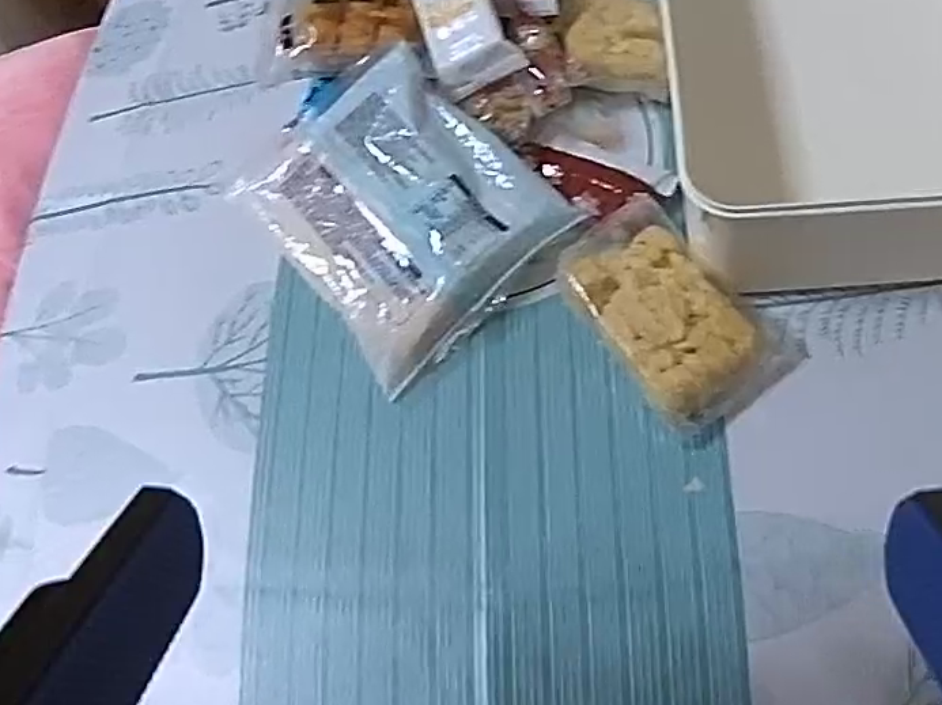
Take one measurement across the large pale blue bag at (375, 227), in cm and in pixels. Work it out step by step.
Real span ≈ 12.2 cm
Edges: (309, 286), (487, 128)
Span in pixels = √((487 − 309)² + (286 − 128)²) = 238 px
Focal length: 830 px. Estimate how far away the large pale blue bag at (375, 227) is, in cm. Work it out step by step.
Depth = focal length × real span / span in pixels = 830 × 12.2 / 238 = 42.5 cm
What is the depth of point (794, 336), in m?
0.39
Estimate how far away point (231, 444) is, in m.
0.39
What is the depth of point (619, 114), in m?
0.47
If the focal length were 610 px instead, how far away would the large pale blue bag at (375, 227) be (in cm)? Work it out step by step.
Depth = focal length × real span / span in pixels = 610 × 12.2 / 238 = 31.3 cm
